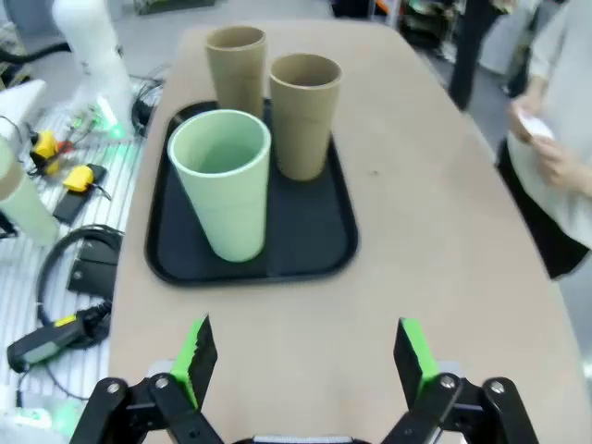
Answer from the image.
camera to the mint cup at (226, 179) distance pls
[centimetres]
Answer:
Approximately 25.8 cm.
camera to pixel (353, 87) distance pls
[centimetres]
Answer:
Approximately 61.1 cm.
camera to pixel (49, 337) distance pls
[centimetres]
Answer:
Approximately 40.7 cm.
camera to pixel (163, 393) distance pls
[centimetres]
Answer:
Approximately 8.9 cm.
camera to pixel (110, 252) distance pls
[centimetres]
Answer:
Approximately 53.2 cm.
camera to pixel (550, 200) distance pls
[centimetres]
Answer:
Approximately 53.6 cm.
